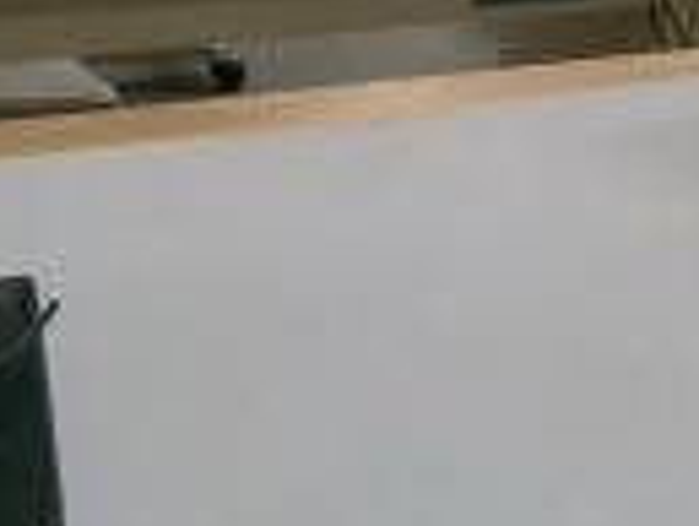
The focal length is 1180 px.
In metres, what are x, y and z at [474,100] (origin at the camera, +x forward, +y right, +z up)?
(0.566, 0.062, 0.079)

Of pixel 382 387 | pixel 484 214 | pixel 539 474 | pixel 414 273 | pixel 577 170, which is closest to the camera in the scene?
pixel 539 474

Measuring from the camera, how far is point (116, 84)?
2.063 meters

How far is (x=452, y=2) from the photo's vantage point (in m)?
1.649

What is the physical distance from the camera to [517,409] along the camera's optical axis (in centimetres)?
30.4

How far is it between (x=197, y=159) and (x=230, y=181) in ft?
0.077

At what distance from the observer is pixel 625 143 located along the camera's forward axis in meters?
0.471

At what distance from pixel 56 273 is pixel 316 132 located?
14.4 cm

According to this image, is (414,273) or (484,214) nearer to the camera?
(414,273)

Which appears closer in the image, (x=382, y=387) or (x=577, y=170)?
(x=382, y=387)

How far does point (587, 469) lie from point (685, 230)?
0.146 meters

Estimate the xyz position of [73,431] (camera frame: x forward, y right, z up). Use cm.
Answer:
(29.7, -6.6, -4.1)

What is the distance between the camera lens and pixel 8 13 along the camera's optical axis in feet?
4.798

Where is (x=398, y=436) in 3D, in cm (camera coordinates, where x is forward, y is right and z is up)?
(29.3, 1.3, -4.3)

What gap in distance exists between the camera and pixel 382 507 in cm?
26.9

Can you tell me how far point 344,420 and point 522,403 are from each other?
0.154 ft

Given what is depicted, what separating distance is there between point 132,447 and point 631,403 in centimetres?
12.7

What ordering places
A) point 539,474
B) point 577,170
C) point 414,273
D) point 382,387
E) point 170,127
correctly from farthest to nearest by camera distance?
point 170,127 > point 577,170 > point 414,273 > point 382,387 > point 539,474

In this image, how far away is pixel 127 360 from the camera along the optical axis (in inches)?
12.86

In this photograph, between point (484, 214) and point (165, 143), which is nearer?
point (484, 214)

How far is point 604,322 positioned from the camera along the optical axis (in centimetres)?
34.4

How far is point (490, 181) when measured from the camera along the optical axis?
43.6 cm

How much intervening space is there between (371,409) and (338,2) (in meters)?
1.350
